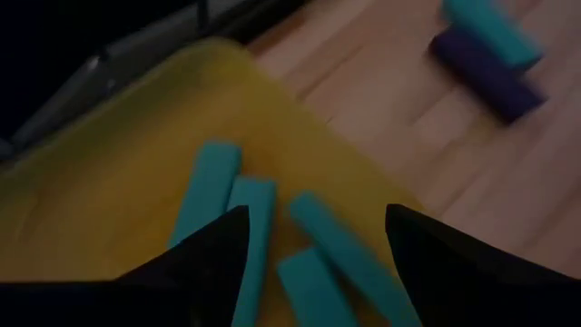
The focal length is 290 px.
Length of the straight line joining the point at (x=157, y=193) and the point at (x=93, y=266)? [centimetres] 5.0 cm
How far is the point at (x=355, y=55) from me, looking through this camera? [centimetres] 21.5 cm
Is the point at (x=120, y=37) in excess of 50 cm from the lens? Yes
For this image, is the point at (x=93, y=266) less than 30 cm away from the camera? Yes
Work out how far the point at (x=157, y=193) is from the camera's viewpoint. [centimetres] 17.6 cm
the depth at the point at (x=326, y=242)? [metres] 0.147 m
